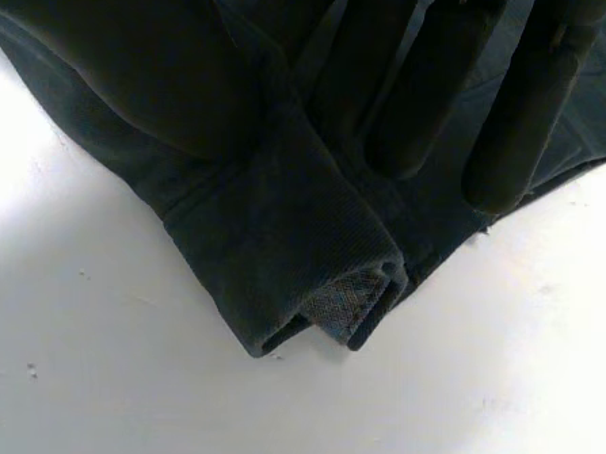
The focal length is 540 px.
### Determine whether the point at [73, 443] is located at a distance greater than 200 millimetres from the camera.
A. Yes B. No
B. No

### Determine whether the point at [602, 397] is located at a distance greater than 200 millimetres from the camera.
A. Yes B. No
B. No

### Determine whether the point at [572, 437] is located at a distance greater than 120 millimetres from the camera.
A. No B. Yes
B. Yes

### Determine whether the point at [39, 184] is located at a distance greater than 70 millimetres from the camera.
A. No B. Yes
B. Yes

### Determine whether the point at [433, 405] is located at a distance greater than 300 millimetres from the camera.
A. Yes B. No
B. No

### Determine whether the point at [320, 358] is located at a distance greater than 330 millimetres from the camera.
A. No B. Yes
A. No

